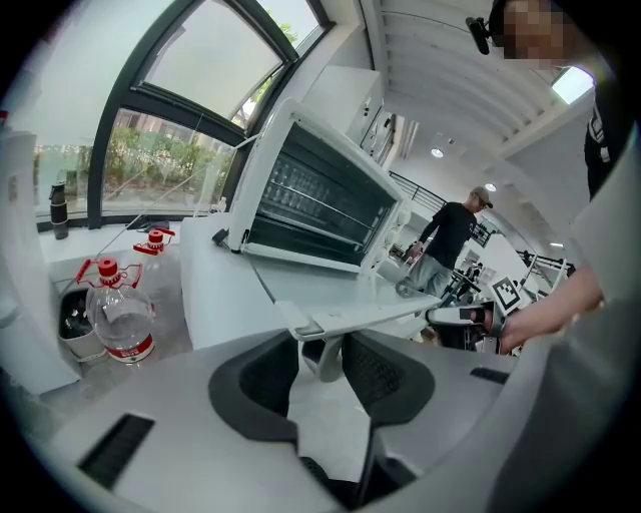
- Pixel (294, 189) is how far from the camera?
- Approximately 27 cm.
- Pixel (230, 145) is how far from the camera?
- Approximately 89 cm.
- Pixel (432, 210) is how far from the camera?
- Approximately 545 cm.
